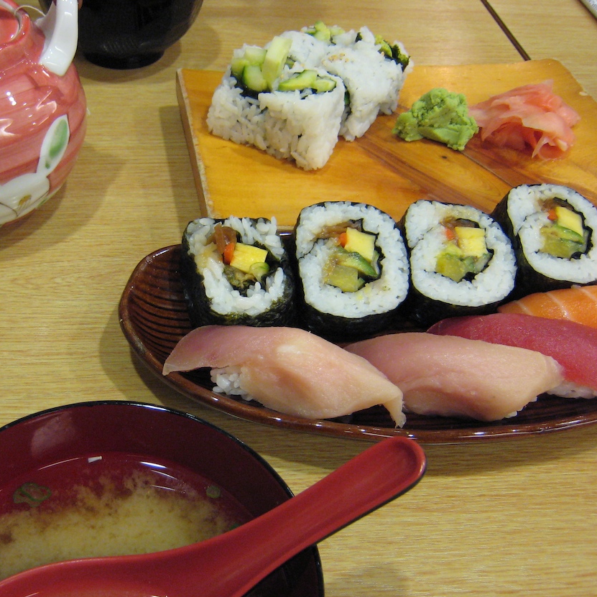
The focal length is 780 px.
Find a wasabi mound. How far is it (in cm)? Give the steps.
Position in the image: (438, 120)
Opposite edges: (397, 120), (474, 120)
Span in the image = 474 − 397 = 77 px
Physical span ≈ 3.5 cm
Distance from the camera = focal length × physical span / span in the image = 780 × 3.5 / 77 = 35.5 cm
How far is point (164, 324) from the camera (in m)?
0.277
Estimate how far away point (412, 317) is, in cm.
29.7
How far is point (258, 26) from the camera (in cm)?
42.6
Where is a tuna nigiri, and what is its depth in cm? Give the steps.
Position in the image: (285, 370)
Opposite edges: (175, 345), (401, 401)
Span in the image = √((401 − 175)² + (401 − 345)²) = 233 px
Physical span ≈ 7.4 cm
Distance from the camera = focal length × physical span / span in the image = 780 × 7.4 / 233 = 24.8 cm
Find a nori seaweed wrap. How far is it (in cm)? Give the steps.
Position in the image: (349, 269)
Opposite edges: (343, 201), (354, 339)
Span in the image = √((354 − 343)² + (339 − 201)²) = 138 px
Physical span ≈ 5.1 cm
Distance from the camera = focal length × physical span / span in the image = 780 × 5.1 / 138 = 28.8 cm
